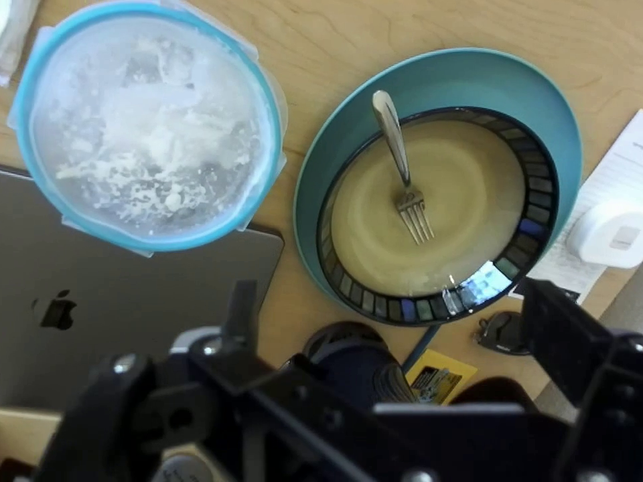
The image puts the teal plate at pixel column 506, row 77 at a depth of 0.412m.
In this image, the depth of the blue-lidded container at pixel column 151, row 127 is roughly 0.310m.
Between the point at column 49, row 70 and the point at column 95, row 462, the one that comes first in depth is the point at column 95, row 462.
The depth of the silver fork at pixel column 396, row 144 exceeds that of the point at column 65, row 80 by 0.085m.
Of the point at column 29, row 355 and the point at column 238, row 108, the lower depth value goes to the point at column 238, row 108.
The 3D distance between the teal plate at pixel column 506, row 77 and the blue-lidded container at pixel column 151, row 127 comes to 0.287m.
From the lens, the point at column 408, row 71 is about 0.391m away.
